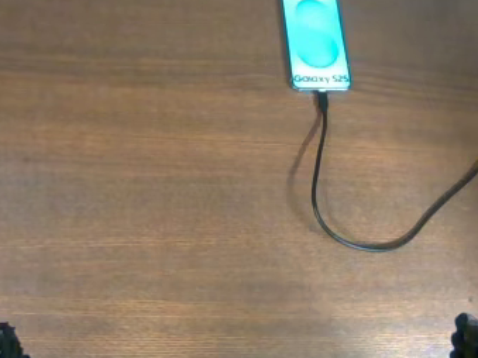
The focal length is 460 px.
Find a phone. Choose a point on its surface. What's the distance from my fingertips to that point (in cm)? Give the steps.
Where the fingertips would meet: pixel (237, 347), depth: about 9.5 cm
Phone: pixel (315, 37), depth: about 53.2 cm
Ahead = object depth - fingertip depth = 53.2 - 9.5 = 43.7 cm
Right of the fingertips: about 8.6 cm
Down from the fingertips: about -20.6 cm
Total distance = sqrt(ahead^2 + right^2 + down^2) = sqrt(43.7^2 + 8.6^2 + (-20.6)^2) = 49.1 cm
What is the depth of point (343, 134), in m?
0.51
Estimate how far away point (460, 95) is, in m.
0.55
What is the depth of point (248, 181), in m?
0.47
